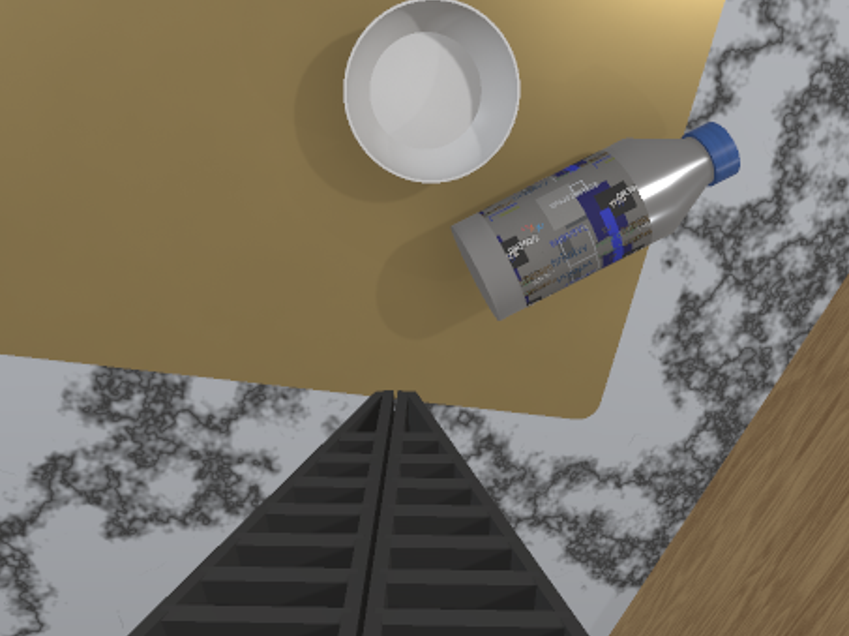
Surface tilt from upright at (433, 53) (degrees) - 90 degrees
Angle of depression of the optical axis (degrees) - 67 degrees
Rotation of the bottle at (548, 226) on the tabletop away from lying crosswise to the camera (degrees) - 25 degrees
